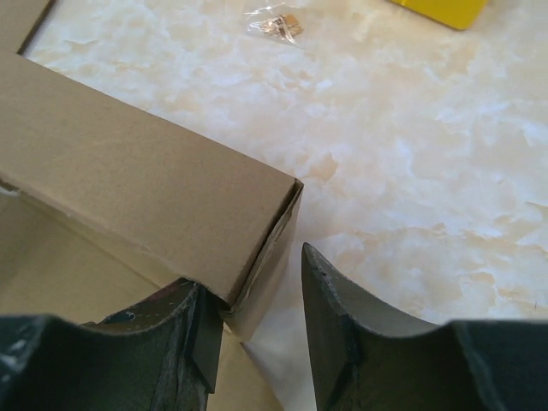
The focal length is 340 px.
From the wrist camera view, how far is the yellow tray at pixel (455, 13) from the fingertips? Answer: About 224 millimetres.
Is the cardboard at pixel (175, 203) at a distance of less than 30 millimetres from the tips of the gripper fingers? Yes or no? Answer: no
